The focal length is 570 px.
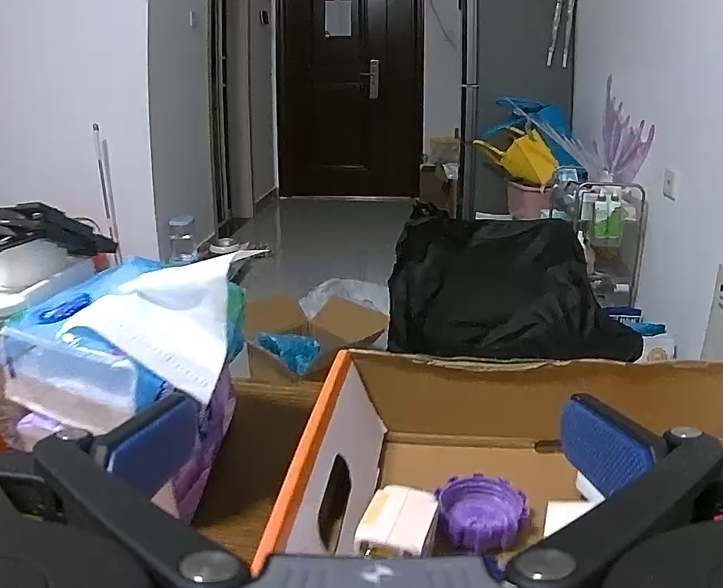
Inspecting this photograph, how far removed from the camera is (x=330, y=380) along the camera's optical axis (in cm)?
33.7

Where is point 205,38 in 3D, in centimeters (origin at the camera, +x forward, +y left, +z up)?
(300.7, 91.3, 145.8)

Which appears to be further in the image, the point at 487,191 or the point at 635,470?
the point at 487,191

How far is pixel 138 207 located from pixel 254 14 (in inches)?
80.71

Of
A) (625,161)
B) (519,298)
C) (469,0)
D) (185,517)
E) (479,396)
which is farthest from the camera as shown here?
(469,0)

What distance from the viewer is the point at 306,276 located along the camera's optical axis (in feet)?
9.601

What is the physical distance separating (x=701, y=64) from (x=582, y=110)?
120.1 cm

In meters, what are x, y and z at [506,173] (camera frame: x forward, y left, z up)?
(2.606, -0.682, 0.563)

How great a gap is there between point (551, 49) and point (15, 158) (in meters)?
2.750

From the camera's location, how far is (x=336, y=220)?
156.84 inches

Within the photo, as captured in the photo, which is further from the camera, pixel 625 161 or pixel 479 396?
pixel 625 161

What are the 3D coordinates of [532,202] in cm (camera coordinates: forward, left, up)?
(242.2, -74.6, 39.6)

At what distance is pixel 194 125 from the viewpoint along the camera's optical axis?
9.735ft

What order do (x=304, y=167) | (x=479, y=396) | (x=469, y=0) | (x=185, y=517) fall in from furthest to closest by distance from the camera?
(x=304, y=167), (x=469, y=0), (x=479, y=396), (x=185, y=517)

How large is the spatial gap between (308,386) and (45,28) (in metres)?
2.649

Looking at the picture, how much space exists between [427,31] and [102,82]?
108.25 inches

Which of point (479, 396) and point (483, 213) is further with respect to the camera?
point (483, 213)

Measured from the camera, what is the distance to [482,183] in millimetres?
2812

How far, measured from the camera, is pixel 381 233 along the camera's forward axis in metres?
3.683

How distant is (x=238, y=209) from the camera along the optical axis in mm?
3808

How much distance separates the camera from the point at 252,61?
380.0cm

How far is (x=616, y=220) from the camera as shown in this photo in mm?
1677

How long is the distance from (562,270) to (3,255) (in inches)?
50.04
